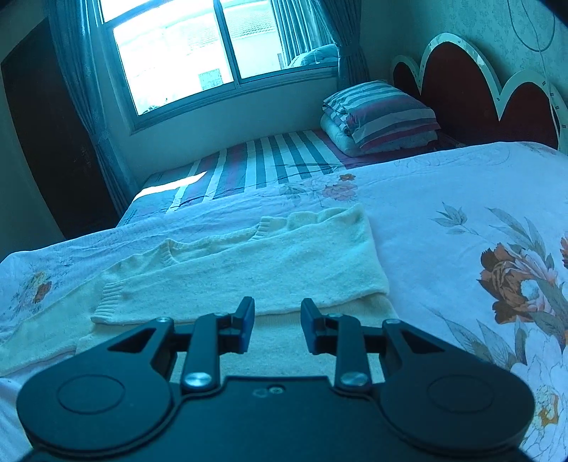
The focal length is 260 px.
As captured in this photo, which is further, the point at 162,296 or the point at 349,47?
the point at 349,47

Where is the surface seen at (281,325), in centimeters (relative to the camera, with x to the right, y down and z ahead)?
(0.4, 8.2, 25.1)

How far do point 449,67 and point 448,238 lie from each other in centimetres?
137.2

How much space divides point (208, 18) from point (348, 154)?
1.487 metres

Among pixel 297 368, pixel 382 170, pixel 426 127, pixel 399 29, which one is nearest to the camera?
pixel 297 368

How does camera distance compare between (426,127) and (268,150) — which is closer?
(426,127)

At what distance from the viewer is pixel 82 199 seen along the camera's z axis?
75.57 inches

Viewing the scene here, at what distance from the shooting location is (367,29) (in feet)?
4.565

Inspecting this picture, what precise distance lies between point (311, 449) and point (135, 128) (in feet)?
7.445

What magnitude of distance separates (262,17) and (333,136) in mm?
2321

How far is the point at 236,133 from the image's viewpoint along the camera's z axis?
1.873m

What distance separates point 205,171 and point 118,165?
2.533 feet

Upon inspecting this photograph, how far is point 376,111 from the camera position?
1154 millimetres

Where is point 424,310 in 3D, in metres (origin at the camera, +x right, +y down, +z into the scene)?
(0.142, 0.067, 0.222)

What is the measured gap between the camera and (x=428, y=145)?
3.930 feet

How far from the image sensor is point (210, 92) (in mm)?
1698

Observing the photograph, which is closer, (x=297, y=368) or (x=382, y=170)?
(x=297, y=368)

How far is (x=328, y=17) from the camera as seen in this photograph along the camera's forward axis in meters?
1.321

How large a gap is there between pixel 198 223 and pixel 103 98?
192.1 cm

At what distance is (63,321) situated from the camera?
1.025ft

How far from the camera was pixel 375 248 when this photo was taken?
302 mm

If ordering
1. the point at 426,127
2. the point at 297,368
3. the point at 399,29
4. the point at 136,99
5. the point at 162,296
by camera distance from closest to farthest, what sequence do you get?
1. the point at 297,368
2. the point at 162,296
3. the point at 426,127
4. the point at 399,29
5. the point at 136,99

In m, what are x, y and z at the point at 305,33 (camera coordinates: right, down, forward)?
(0.338, -2.564, 2.517)
